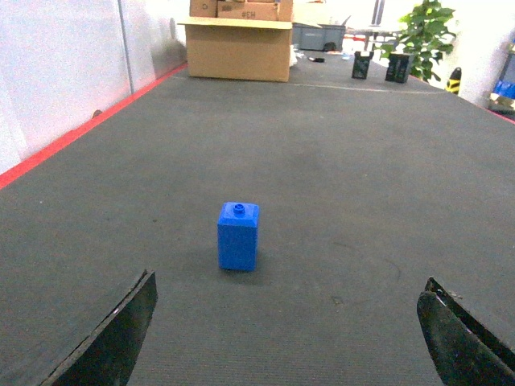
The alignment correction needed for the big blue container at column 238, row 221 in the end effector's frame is 35 millimeters left and 136 millimeters down.
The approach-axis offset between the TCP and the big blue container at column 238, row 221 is 227 millimeters.
